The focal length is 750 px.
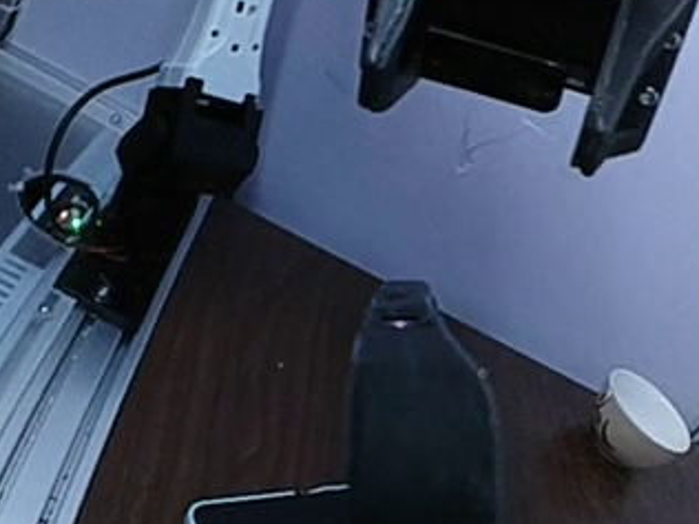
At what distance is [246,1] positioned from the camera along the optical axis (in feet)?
1.655

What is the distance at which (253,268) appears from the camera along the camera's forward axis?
0.672 m

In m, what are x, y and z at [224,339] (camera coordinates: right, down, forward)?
(-0.097, 0.059, 0.574)

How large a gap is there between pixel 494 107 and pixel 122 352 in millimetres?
444

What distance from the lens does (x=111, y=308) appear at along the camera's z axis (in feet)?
1.688

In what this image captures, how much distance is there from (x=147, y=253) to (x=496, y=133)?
0.379 m

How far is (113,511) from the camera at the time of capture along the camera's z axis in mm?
398

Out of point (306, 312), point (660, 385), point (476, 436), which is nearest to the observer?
point (476, 436)

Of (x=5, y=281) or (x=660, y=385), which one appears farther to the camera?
(x=660, y=385)

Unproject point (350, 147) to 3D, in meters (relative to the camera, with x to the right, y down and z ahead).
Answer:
(0.001, -0.118, 0.770)

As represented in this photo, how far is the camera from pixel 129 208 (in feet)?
1.820

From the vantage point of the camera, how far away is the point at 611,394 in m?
0.714

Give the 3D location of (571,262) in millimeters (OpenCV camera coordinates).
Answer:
(252, -1, 830)

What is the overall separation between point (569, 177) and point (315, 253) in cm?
28.2

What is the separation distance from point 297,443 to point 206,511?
0.116 meters

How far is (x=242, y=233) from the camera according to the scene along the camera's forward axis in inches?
27.82

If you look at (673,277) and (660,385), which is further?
(660,385)

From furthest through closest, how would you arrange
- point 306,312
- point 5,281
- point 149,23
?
point 149,23
point 306,312
point 5,281

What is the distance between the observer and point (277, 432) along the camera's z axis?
0.522 meters

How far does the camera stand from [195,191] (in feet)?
1.776

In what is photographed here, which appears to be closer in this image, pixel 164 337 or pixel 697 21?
pixel 164 337

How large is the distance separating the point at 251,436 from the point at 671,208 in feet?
1.793

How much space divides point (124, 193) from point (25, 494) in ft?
0.828
